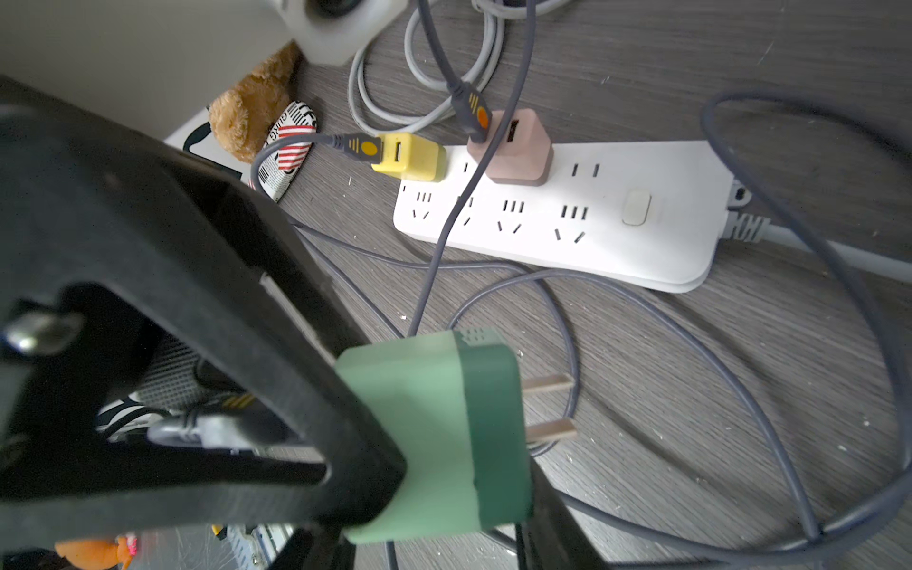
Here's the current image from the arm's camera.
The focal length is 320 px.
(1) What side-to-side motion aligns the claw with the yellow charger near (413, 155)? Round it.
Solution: It comes to 0.02 meters left.
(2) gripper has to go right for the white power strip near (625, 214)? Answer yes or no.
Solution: yes
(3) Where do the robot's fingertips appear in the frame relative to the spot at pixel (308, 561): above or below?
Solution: In the frame, the robot's fingertips are above the spot at pixel (308, 561).
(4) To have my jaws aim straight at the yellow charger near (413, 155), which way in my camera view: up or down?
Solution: It's up.
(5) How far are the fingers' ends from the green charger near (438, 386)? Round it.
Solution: About 0.04 meters.
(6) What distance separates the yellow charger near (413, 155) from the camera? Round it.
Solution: Maybe 0.23 meters.
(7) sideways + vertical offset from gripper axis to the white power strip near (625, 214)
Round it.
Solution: Shift 0.10 meters right and 0.04 meters up.
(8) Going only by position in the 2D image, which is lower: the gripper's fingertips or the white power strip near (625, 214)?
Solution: In the 2D image, the gripper's fingertips appear lower than the white power strip near (625, 214).
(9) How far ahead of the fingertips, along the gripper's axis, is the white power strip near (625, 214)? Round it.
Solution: 0.12 meters forward.
